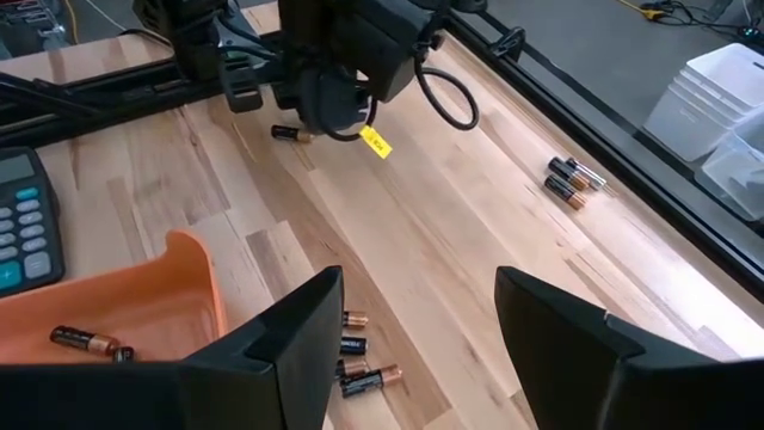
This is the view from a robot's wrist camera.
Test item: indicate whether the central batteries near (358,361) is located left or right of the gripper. left
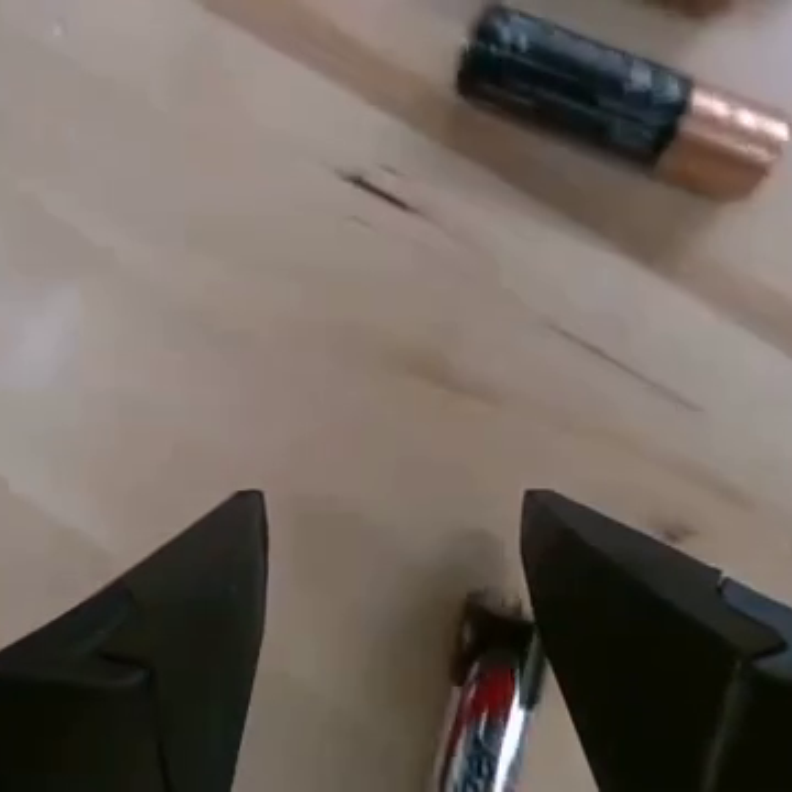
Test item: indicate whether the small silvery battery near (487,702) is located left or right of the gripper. right
